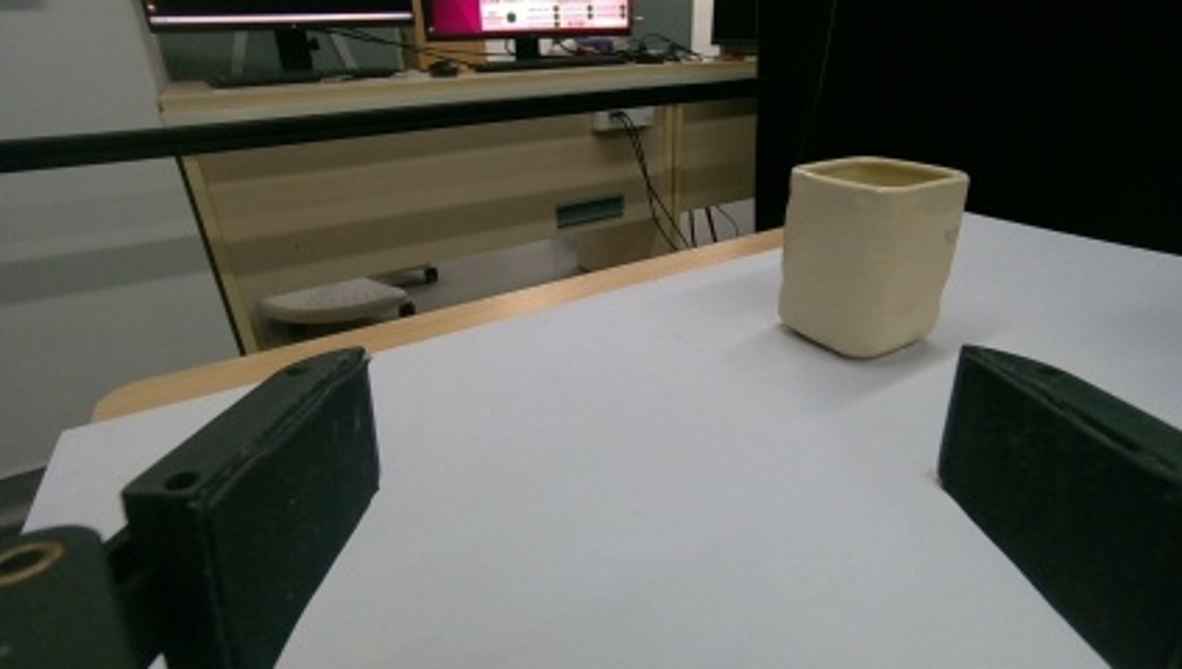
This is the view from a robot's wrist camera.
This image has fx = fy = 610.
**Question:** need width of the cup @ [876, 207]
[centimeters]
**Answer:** 9.8 cm.

